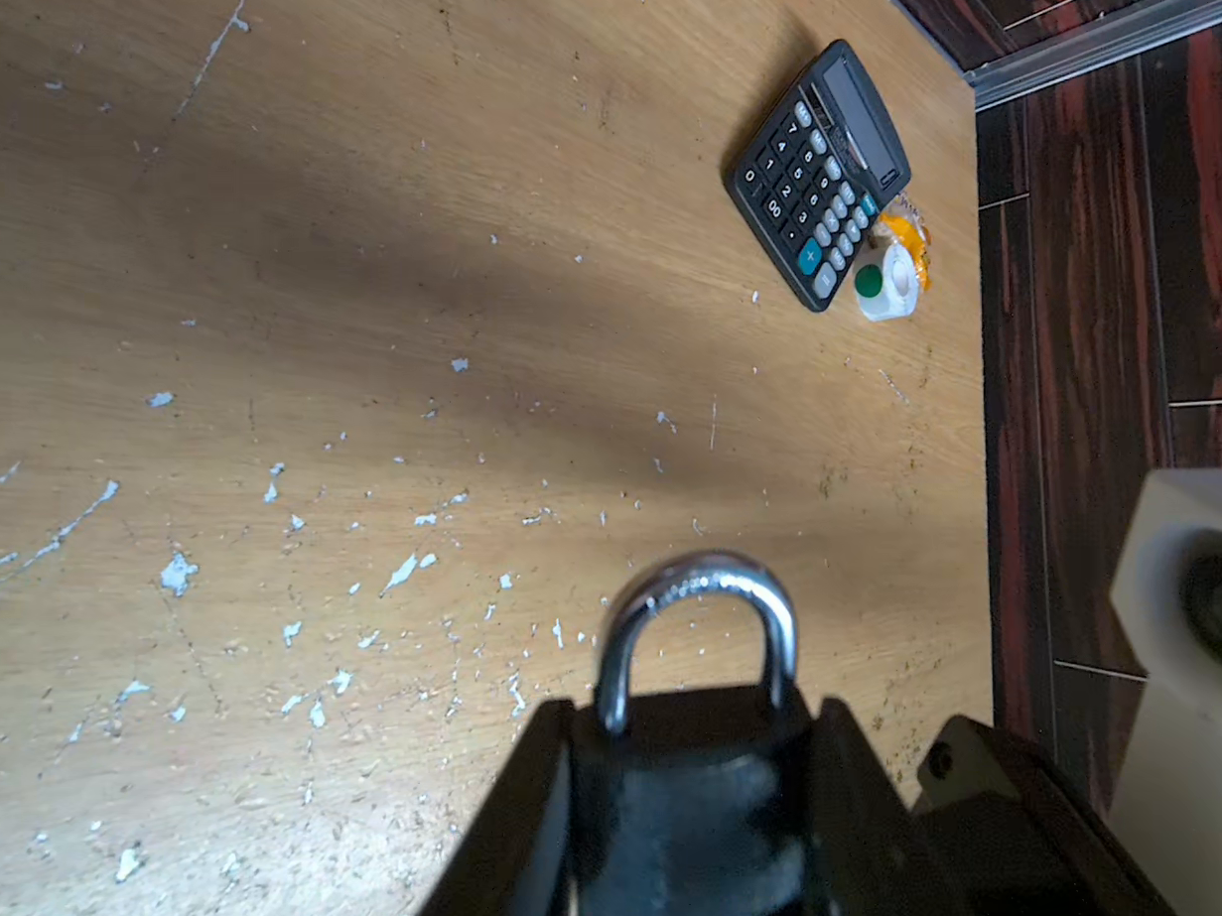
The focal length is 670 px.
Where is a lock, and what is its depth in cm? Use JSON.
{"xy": [686, 763], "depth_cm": 7.9}
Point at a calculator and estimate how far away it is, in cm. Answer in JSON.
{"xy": [818, 172], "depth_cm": 46.1}
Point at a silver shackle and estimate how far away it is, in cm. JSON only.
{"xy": [705, 574], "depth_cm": 8.3}
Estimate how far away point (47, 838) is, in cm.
18.9
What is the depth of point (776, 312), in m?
0.451
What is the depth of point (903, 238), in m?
0.535
